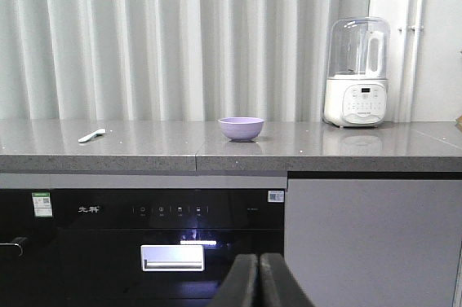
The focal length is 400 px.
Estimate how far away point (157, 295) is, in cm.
109.8
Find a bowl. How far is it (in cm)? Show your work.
Position in the image: (237, 128)
Opposite edges: (221, 129), (261, 129)
Span in pixels = 261 - 221 = 40 px
True span ≈ 11.2 cm
Distance from the camera = focal length * true span / span in pixels = 400 * 11.2 / 40 = 112.0 cm
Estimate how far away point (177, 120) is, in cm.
155.9
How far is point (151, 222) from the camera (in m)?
1.038
